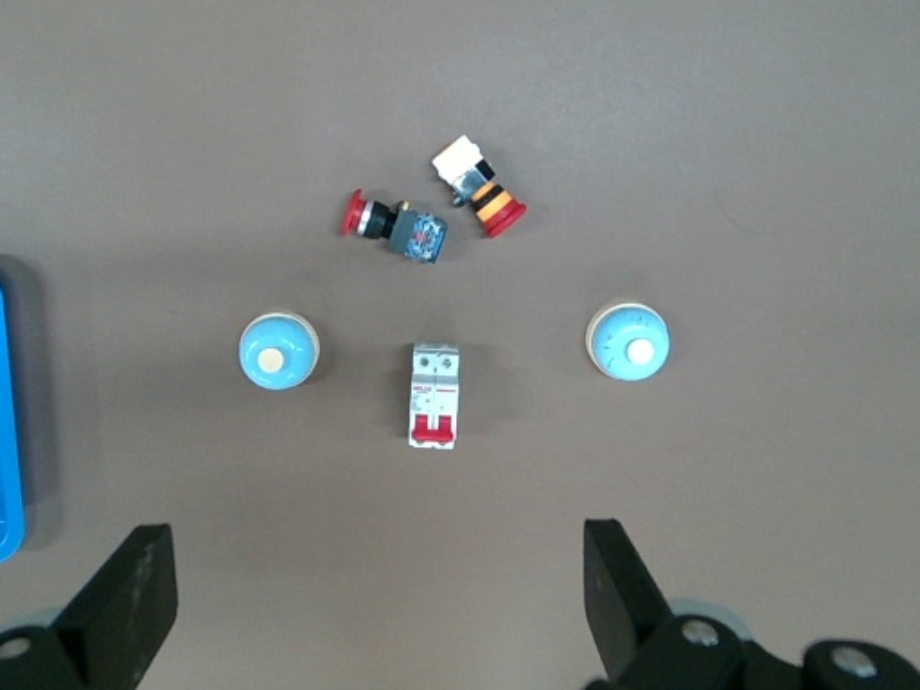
1. Distance of the circuit breaker from the gripper fingertips in centimeters?
35.6
2. The outer bell, left or right of the fingertips, and how much in centimeters?
17.1 right
3. Along the approach direction, how far is the outer bell past the fingertips in centimeters?
37.0
